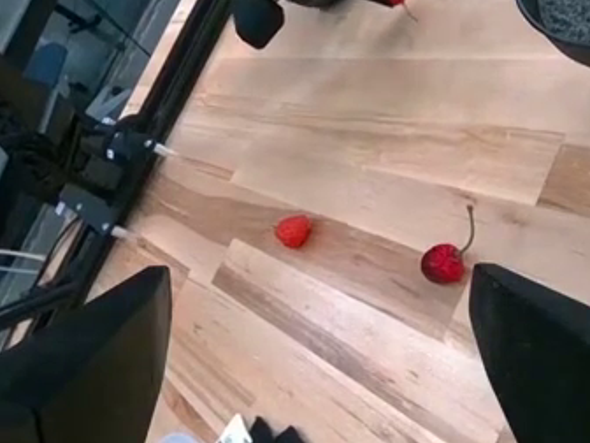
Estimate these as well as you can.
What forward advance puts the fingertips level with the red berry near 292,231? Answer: 28.3 centimeters
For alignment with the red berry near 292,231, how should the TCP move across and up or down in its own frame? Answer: right by 0.1 centimeters and down by 11.7 centimeters
